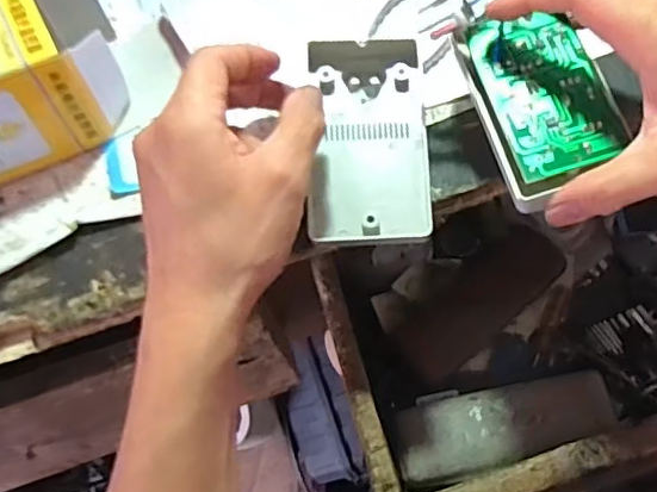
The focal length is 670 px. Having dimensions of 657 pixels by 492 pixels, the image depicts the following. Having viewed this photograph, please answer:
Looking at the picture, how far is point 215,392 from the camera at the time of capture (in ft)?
1.000

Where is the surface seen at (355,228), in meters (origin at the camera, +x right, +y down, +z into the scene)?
(0.015, -0.009, 0.362)

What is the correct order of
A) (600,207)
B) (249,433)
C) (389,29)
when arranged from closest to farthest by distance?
(600,207) → (389,29) → (249,433)

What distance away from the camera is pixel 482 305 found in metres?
0.504

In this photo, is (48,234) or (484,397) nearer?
(48,234)

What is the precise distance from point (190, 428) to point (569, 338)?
0.307 meters

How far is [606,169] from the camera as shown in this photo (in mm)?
291

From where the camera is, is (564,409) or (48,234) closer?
(48,234)

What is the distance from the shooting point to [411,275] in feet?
1.685

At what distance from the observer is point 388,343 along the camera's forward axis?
0.498m

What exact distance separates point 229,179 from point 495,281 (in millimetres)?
268

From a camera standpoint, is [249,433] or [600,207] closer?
[600,207]

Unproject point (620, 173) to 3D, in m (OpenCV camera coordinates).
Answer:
(0.130, -0.033, 0.287)

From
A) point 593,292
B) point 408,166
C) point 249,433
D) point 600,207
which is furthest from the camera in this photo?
point 249,433

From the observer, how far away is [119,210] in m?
0.385

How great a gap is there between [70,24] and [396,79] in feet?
0.611

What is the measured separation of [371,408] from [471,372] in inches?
4.66

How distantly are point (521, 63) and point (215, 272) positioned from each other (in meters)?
0.181

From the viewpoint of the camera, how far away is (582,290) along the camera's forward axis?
0.502 meters

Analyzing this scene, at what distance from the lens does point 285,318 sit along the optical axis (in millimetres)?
554

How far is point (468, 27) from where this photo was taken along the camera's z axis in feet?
1.131

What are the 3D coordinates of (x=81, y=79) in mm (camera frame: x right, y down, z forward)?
(-125, -86, 377)

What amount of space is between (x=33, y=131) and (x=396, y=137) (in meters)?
0.191
